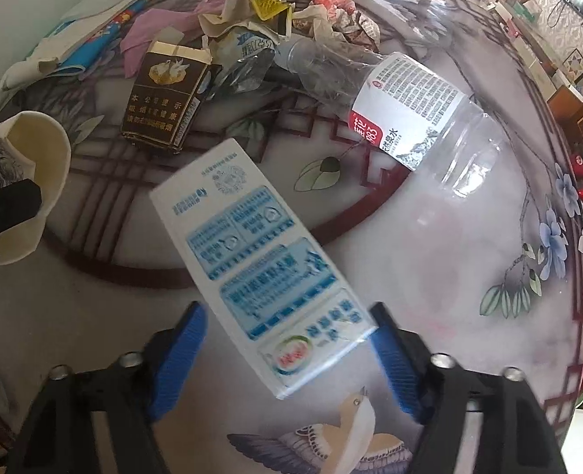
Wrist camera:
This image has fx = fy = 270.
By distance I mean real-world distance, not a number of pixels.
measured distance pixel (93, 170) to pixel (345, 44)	0.21 m.
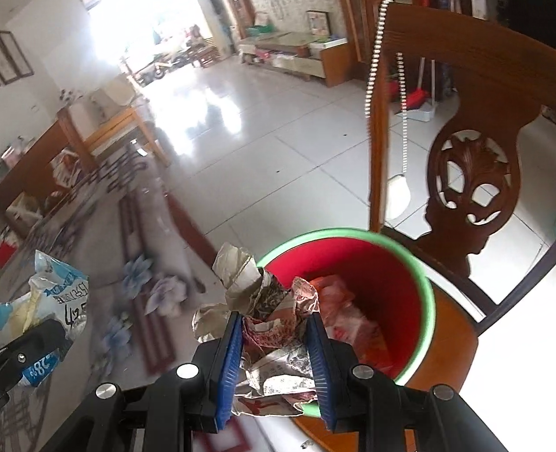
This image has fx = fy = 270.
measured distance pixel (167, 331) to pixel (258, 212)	1.16 m.
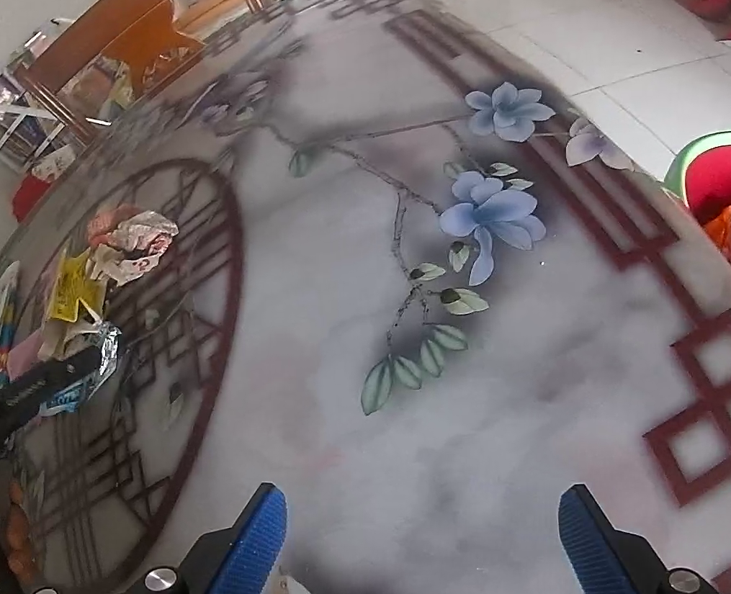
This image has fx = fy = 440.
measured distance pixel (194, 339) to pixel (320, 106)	0.21 m.
